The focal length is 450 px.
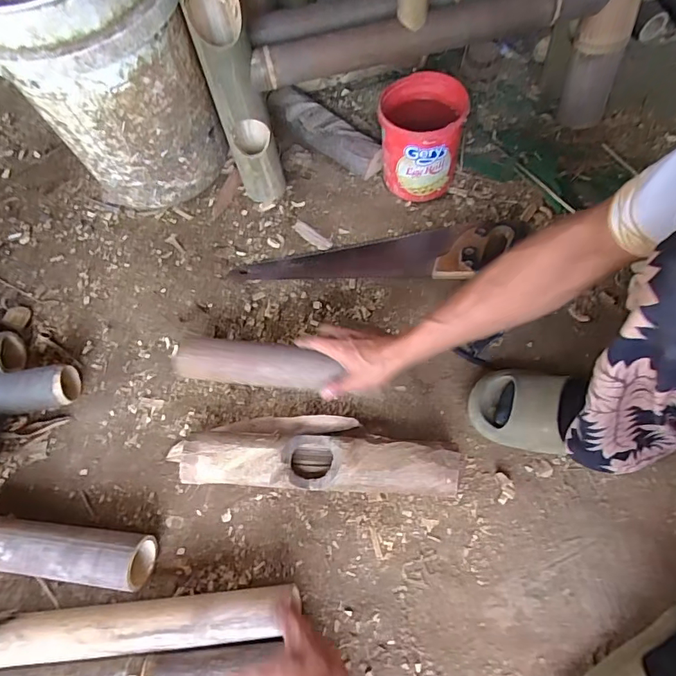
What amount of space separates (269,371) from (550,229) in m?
0.386

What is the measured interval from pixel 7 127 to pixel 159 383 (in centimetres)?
76.4

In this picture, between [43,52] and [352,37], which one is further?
[352,37]

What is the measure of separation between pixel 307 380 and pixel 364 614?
30.2 cm

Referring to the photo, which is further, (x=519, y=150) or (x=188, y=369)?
(x=519, y=150)

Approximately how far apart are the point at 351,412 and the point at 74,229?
65.7 cm

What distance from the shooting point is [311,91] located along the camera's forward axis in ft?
3.089

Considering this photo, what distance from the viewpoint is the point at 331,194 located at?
2.780ft

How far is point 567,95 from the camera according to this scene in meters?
0.826

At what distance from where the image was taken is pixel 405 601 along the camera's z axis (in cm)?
55.9

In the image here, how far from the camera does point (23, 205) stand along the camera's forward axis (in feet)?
2.990

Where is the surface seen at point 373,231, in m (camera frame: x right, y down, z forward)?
(0.065, -0.193, 0.809)

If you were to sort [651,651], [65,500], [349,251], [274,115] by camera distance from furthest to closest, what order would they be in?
[274,115], [349,251], [65,500], [651,651]

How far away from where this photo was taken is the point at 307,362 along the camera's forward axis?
611 millimetres

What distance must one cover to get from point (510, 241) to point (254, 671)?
690mm

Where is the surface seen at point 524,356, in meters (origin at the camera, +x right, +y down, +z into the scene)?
(0.286, 0.029, 0.686)

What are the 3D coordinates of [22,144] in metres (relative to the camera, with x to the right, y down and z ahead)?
(-0.686, -0.420, 0.971)

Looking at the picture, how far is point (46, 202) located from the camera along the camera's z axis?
0.907m

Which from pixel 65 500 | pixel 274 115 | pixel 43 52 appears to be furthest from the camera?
pixel 274 115

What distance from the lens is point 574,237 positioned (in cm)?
41.7

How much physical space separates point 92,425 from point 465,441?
562mm

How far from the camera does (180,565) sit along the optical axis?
591 millimetres
